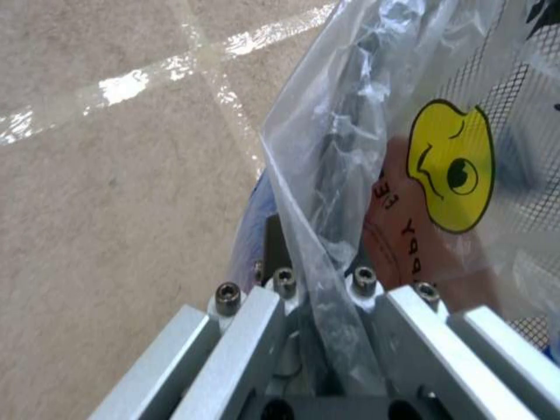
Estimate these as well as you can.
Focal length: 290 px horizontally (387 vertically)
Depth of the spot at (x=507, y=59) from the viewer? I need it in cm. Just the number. 14.6
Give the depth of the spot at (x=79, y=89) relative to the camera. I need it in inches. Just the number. 18.7
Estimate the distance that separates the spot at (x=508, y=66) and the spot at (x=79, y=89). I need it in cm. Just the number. 56.9
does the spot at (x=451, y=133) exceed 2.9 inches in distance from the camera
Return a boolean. true
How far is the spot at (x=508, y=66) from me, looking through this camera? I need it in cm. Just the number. 14.7
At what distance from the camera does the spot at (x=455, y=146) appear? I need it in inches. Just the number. 6.8
